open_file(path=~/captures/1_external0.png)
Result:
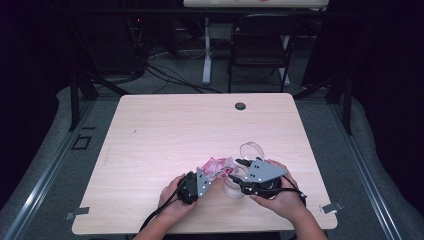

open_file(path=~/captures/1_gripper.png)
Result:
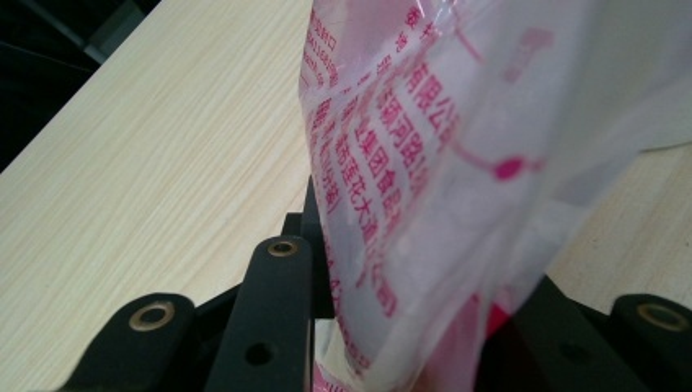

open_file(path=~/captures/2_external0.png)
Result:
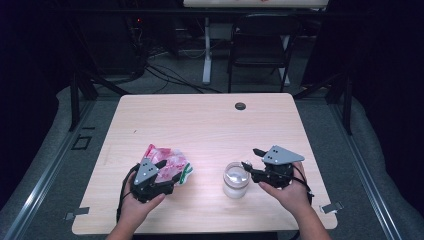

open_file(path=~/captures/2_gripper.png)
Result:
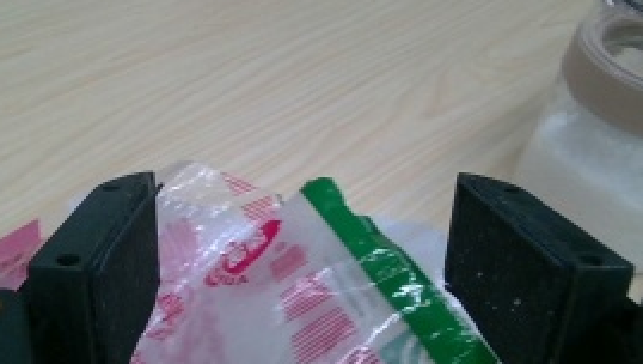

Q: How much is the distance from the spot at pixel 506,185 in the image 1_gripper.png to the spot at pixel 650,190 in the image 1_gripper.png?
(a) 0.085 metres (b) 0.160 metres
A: a
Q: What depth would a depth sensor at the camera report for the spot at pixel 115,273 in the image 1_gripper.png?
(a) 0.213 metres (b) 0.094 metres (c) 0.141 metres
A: a
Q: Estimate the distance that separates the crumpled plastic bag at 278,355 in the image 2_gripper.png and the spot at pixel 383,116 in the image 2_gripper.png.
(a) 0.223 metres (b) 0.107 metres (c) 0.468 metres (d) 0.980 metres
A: a
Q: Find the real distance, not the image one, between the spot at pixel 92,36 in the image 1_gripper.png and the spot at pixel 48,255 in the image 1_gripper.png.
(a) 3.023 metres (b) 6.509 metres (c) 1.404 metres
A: c
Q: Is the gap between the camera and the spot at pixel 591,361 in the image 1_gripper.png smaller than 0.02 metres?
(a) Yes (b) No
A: b
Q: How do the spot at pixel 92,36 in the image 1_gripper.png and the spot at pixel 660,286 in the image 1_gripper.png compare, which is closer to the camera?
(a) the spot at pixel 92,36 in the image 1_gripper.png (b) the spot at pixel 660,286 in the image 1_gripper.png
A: b
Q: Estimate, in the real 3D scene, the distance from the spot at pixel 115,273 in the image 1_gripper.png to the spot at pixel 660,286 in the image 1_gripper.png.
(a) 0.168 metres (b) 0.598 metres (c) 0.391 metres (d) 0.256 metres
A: d
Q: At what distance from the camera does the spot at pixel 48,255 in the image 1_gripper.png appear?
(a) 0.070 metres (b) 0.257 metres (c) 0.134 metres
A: b
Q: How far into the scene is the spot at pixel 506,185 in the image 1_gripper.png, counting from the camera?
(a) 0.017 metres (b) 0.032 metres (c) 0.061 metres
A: c
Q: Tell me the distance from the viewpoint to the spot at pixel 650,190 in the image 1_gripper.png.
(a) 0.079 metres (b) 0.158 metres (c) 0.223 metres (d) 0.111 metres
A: d
